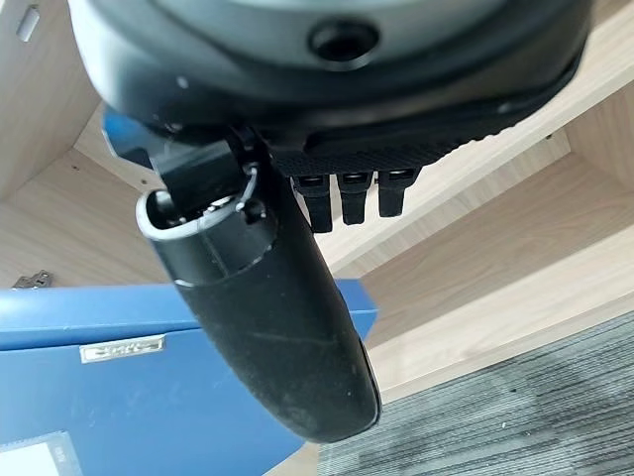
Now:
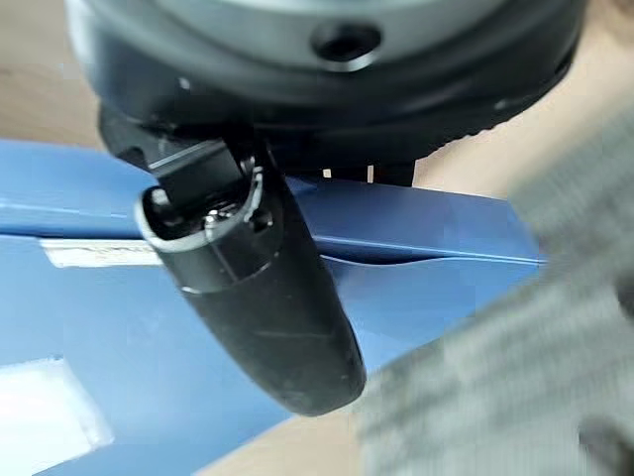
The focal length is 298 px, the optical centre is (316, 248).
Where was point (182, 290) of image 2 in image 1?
on the gripper
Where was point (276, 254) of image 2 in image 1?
on the gripper
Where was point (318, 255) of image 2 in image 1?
on the gripper
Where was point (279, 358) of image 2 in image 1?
on the gripper
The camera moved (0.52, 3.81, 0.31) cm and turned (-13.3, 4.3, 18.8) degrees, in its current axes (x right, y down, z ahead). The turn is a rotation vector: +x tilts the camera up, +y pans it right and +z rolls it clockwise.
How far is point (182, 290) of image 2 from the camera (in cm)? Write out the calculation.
Match in image 1: it moves with the camera, so can't triangulate
Depth by eye: about 7.3 cm
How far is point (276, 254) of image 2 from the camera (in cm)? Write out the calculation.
Match in image 1: it moves with the camera, so can't triangulate
Depth by eye: about 6.8 cm
